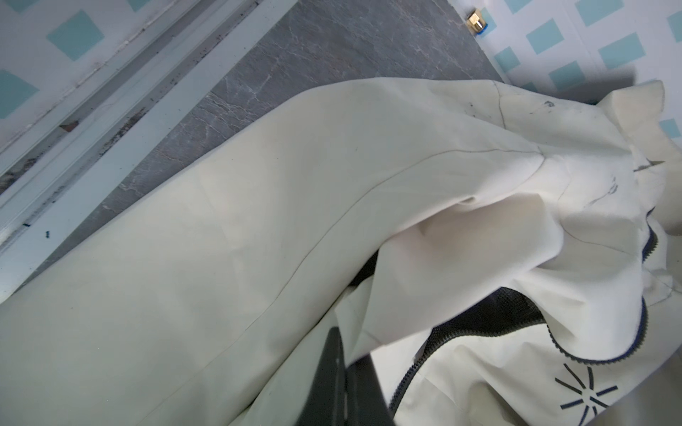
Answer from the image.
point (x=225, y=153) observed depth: 181 mm.
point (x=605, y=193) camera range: 176 mm.
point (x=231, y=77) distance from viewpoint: 201 mm.
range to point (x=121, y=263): 170 mm.
